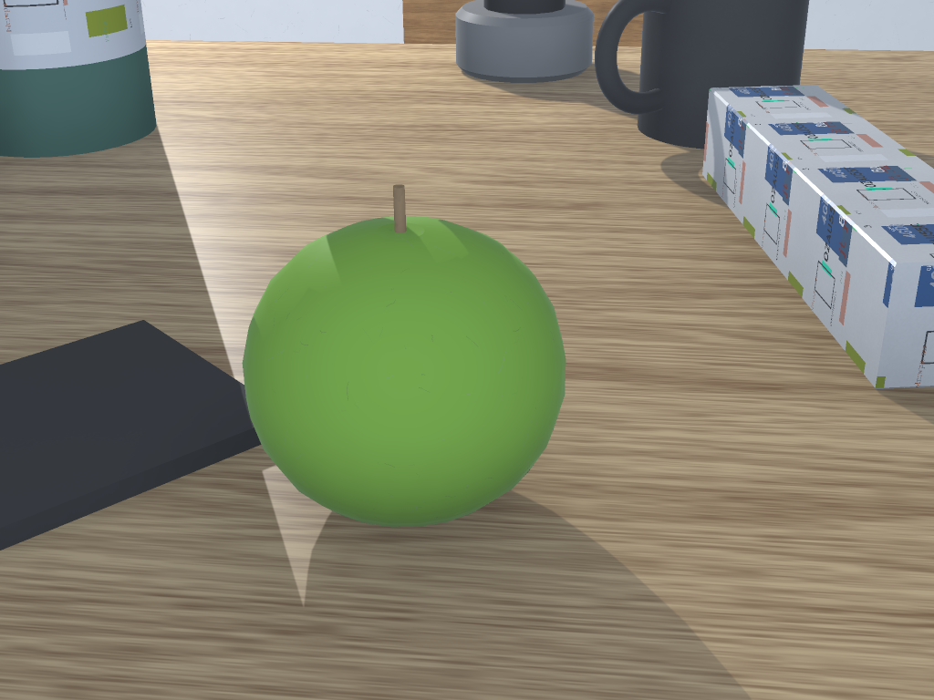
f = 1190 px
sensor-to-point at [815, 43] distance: 341.9 cm.
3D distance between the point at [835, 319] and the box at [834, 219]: 3.0 cm.
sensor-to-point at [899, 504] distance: 28.1 cm.
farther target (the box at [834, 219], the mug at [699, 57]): The mug.
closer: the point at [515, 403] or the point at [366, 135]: The point at [515, 403].
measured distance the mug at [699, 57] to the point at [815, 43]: 312.5 cm.
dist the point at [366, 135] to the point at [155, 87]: 15.9 cm.
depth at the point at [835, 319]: 36.0 cm.
